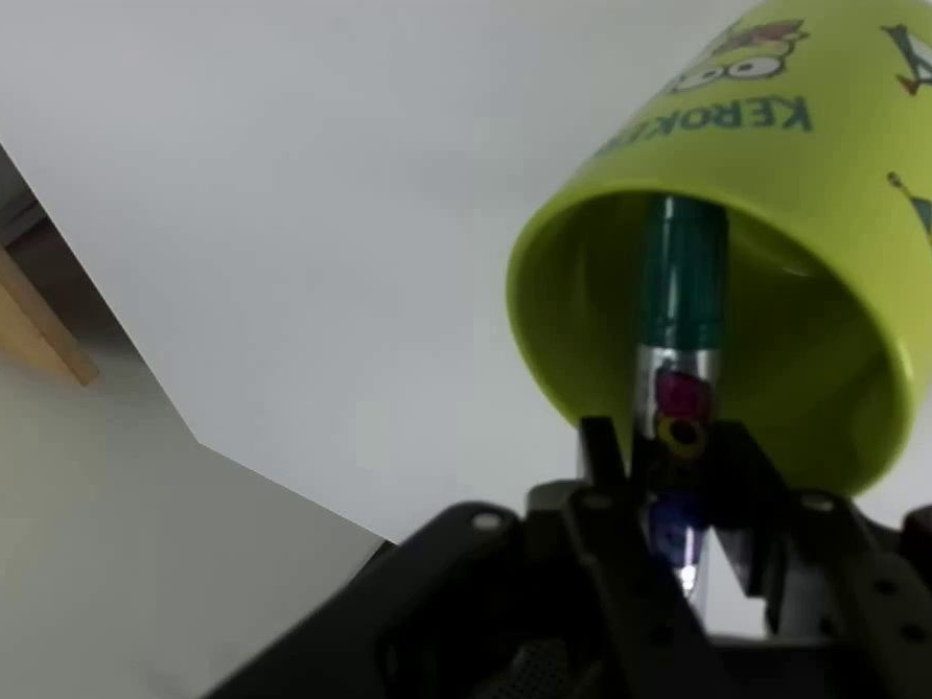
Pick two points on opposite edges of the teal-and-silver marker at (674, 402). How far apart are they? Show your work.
Physical size ~ 1.6 cm
Opposite edges: (635, 400), (713, 405)
Size in the image = sqrt((713 - 635)**2 + (405 - 400)**2) = 78 px
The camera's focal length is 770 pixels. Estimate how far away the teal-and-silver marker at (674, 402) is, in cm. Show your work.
Depth = focal length * physical size / size in the image = 770 * 1.6 / 78 = 15.8 cm
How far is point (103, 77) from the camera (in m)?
0.388
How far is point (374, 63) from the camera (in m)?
0.280
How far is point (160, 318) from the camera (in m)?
0.574
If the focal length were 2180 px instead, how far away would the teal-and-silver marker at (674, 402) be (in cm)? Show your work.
Depth = focal length * physical size / size in the image = 2180 * 1.6 / 78 = 44.7 cm
